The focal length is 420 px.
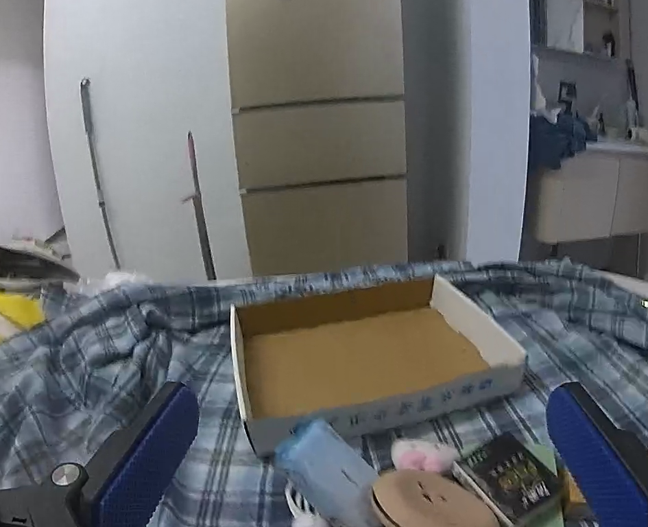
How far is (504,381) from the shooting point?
327 millimetres

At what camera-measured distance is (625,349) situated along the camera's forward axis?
35.2 centimetres

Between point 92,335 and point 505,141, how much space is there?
138.0cm

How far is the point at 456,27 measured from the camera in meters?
1.28

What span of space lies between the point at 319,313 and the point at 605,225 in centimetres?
161.7

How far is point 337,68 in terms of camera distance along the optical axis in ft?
3.76

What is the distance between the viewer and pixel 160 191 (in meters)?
1.71

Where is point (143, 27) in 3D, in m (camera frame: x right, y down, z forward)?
(-0.776, -0.963, 1.439)

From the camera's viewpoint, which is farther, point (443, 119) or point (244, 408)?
point (443, 119)

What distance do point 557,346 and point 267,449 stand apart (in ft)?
1.02

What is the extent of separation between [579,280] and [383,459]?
33.5 centimetres

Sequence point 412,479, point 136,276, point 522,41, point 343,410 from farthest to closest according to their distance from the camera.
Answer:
point 522,41
point 136,276
point 343,410
point 412,479

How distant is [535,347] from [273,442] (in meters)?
0.28

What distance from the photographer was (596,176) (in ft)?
4.58

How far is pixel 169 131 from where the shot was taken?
162.1 centimetres

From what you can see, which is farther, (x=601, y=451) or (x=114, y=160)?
(x=114, y=160)

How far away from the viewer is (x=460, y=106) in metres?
1.36

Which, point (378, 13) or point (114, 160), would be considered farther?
point (114, 160)

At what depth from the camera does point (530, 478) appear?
21.9cm

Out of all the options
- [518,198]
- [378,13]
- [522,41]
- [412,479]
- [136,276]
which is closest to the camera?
[412,479]

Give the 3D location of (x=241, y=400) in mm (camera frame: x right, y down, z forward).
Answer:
(-63, 101, 300)

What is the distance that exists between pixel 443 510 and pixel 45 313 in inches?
19.26

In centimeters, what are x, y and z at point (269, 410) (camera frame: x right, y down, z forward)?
(-4.9, 12.6, 34.8)
